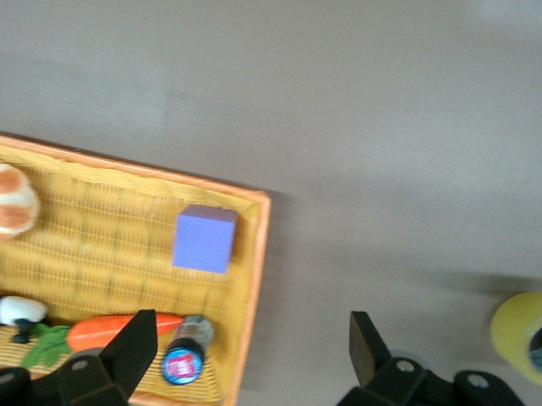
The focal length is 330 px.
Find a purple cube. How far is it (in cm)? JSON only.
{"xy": [203, 238], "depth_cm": 35.7}
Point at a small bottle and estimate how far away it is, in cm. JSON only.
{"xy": [185, 359], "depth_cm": 35.9}
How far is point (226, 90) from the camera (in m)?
0.401
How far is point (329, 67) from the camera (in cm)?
40.0
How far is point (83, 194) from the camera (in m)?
0.411
